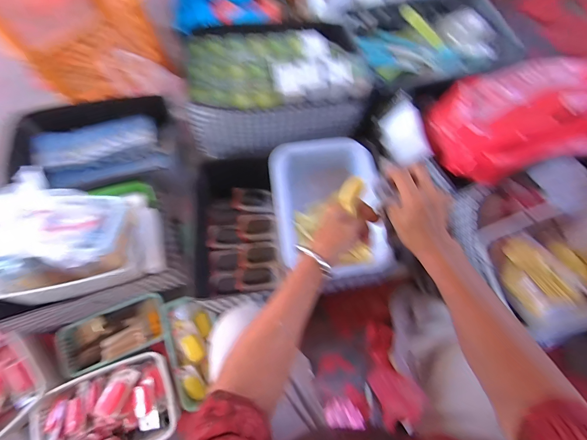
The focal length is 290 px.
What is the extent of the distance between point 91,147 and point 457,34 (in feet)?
3.905

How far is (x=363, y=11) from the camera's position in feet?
2.995

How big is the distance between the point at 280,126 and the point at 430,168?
36.3 cm

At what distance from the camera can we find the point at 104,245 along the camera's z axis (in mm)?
557

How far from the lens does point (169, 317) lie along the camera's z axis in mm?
752

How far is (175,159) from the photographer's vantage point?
2.843ft

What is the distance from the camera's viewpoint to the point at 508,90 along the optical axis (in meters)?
0.570

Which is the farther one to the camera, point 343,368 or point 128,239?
point 343,368

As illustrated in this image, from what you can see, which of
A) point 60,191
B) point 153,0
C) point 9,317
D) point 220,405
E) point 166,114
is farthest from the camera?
point 153,0

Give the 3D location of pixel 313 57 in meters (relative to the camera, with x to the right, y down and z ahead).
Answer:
(0.047, -0.385, 0.678)

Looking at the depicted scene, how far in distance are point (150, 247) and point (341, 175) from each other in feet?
1.532

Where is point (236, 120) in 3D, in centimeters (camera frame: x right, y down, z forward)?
(-13.2, -23.1, 66.2)

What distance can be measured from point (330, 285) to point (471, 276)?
0.270 metres

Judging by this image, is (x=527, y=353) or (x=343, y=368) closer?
(x=527, y=353)

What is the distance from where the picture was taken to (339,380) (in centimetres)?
77.1

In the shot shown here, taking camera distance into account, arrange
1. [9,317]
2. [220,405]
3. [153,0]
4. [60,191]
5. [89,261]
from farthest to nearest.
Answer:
1. [153,0]
2. [9,317]
3. [60,191]
4. [89,261]
5. [220,405]

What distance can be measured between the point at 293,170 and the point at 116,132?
640mm

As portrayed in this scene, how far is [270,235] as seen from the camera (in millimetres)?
657

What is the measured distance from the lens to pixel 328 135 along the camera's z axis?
0.731 m

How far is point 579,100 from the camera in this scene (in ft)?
1.556

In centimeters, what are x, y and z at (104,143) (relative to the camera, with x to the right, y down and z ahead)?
(-57.9, -23.3, 87.6)

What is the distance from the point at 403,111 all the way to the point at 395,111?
23 millimetres

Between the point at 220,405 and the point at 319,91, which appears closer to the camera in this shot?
the point at 220,405
